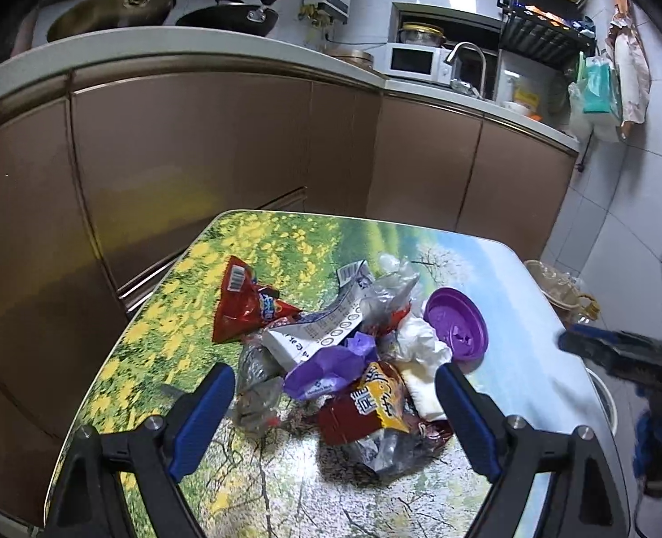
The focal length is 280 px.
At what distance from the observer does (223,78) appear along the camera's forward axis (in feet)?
1.19

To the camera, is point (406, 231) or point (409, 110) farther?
point (409, 110)

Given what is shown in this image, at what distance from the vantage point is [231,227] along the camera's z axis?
1.475 feet

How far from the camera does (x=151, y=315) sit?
0.886ft

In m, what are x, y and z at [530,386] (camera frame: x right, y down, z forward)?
(0.216, 0.123, 0.220)

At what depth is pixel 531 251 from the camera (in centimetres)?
103.6

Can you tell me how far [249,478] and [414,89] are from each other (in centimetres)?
128.3

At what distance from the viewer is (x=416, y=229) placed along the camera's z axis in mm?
492

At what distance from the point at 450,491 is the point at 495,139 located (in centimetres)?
119.4

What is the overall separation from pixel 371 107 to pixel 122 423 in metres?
1.19

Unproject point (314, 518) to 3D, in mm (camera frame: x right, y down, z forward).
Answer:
(-12, 166, 128)

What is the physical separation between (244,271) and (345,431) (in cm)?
16.5

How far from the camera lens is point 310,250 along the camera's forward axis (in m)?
0.40

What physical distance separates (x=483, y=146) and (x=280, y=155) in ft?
2.83

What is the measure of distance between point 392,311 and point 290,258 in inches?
7.82

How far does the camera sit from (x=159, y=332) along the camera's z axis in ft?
0.82

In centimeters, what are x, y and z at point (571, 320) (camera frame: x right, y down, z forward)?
(78.2, 15.1, 62.9)

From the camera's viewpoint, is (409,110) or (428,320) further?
(409,110)

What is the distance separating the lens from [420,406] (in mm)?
177

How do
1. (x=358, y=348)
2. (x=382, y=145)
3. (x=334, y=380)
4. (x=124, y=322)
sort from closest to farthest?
(x=334, y=380) → (x=358, y=348) → (x=124, y=322) → (x=382, y=145)

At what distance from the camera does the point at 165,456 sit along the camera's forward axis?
0.05 metres

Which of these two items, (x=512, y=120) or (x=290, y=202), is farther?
(x=512, y=120)

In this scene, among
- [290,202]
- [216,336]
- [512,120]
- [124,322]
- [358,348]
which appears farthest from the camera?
[512,120]
